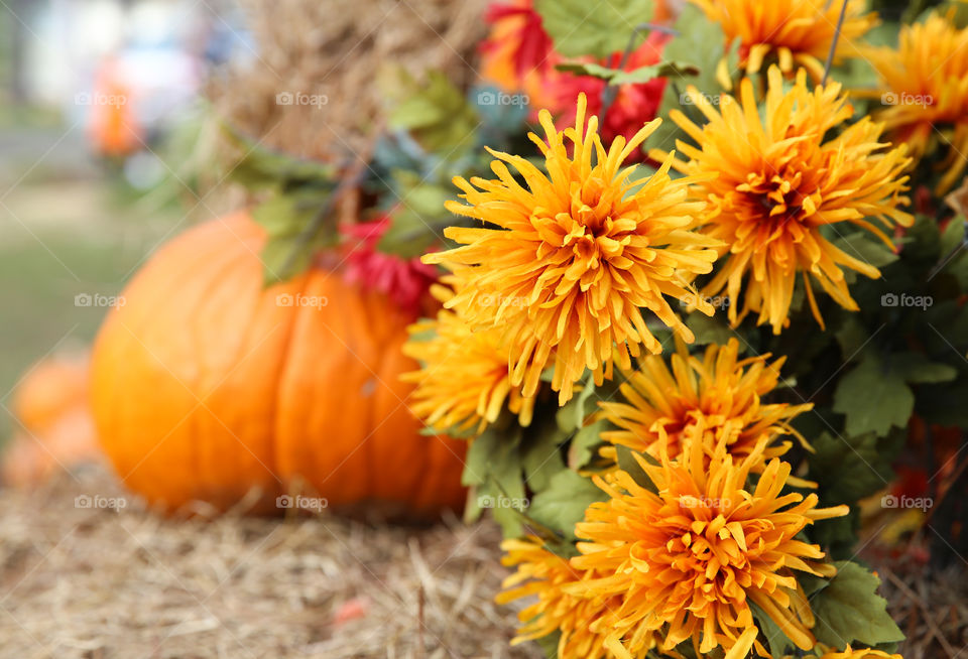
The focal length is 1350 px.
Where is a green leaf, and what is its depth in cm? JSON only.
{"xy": [629, 75], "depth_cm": 65.3}
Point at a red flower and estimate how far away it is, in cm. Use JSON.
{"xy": [625, 98], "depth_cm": 72.0}
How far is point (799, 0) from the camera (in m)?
0.666
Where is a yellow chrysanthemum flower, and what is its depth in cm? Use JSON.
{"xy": [575, 255], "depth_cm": 56.3}
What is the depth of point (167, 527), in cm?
91.1
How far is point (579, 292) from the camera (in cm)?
56.8
